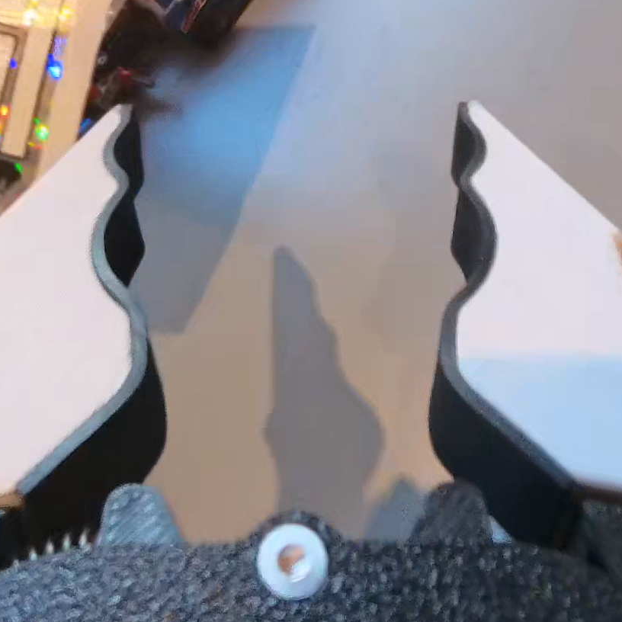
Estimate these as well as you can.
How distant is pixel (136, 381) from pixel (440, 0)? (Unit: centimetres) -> 24.9 cm
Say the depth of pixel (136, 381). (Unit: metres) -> 0.075 m
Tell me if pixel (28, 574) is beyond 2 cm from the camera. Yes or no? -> yes
